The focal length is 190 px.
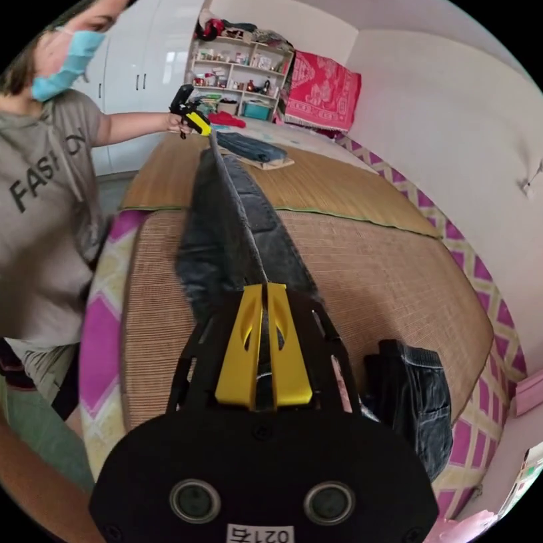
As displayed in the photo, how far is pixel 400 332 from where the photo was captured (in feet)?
1.888

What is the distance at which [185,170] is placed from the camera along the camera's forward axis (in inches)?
32.41

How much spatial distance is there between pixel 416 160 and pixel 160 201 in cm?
245.6

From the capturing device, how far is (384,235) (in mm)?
979

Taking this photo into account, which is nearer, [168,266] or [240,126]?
[168,266]

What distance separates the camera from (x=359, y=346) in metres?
0.495

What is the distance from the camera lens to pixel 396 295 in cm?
69.4

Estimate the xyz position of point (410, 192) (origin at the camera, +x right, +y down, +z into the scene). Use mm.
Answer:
(1537, -915, 1708)

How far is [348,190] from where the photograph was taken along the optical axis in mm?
1223

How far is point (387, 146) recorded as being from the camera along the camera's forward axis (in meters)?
1.881

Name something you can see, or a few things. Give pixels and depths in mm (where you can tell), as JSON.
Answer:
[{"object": "dark folded garment", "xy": [413, 400], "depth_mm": 316}, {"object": "red cloth", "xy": [323, 97]}, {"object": "shelves", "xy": [236, 87]}]

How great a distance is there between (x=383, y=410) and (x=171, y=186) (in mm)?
1054

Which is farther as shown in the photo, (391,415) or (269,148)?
(269,148)

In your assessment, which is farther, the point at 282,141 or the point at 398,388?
the point at 282,141

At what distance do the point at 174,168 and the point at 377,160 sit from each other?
94.92 inches

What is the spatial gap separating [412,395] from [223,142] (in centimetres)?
147.7

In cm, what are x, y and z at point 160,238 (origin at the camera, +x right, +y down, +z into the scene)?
(-36.3, -11.4, 56.2)

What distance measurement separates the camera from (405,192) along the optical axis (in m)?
1.760
